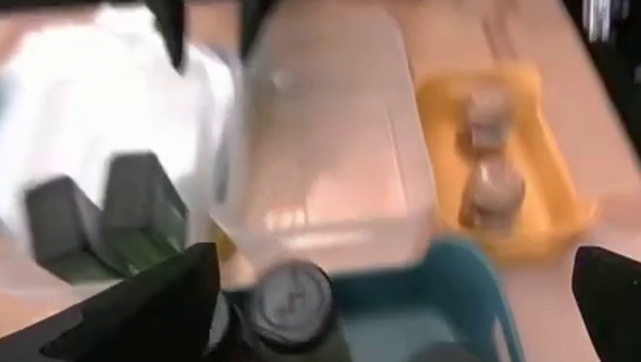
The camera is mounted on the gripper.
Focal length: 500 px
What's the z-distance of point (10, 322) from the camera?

37.1 cm or so.

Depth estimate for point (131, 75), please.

That's 47.6 cm.

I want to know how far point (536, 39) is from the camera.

49.2 cm, roughly.

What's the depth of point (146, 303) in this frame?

Somewhere near 7.6 cm.

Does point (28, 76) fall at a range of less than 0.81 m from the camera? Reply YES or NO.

YES

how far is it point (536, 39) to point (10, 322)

I'd say 51.9 cm.

